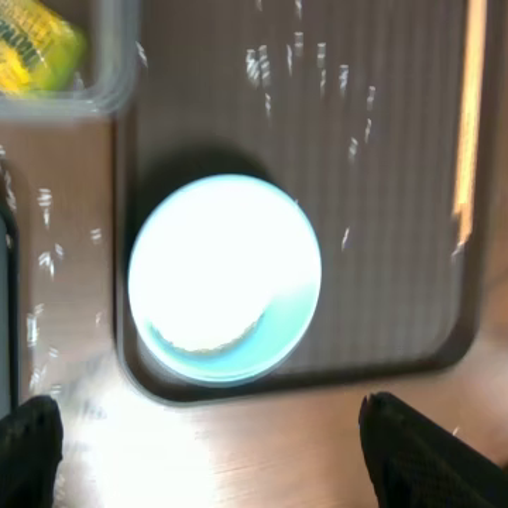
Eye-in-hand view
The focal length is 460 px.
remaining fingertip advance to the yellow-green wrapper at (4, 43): 21.0 centimeters
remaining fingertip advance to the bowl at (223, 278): 19.7 centimeters
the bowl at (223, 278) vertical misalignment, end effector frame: down: 7.7 centimeters
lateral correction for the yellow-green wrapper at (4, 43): left
